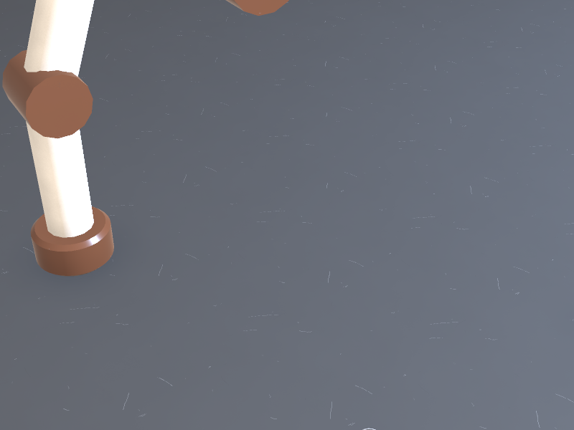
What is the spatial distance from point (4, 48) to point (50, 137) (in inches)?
20.93

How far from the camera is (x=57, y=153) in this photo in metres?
0.609

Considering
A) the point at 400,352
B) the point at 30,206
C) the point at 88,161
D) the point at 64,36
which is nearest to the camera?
the point at 64,36

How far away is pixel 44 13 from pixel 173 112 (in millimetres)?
365

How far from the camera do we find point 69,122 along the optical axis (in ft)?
1.938

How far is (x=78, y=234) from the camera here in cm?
66.0

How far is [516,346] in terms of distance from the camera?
0.612 m

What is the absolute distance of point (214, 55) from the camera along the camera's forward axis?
105.6cm

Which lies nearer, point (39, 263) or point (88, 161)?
point (39, 263)

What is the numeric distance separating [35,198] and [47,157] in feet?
0.557

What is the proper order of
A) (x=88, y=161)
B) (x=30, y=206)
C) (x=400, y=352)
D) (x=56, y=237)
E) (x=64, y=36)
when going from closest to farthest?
(x=64, y=36)
(x=400, y=352)
(x=56, y=237)
(x=30, y=206)
(x=88, y=161)

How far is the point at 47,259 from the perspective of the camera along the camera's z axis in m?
0.657

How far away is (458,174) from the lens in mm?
820

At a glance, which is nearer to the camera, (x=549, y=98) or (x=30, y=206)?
(x=30, y=206)

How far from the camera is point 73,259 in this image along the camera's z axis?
654 mm

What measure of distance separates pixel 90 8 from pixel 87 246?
202 millimetres

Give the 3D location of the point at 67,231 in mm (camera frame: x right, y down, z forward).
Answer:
(-189, 14, 653)

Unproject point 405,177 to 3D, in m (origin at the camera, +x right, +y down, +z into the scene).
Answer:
(0.127, -0.040, 0.813)

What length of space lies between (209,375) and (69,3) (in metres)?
0.294

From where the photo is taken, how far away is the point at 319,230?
73.2cm

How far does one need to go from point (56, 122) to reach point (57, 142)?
0.024 m

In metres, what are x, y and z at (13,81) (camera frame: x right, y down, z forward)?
(-0.209, -0.103, 0.584)
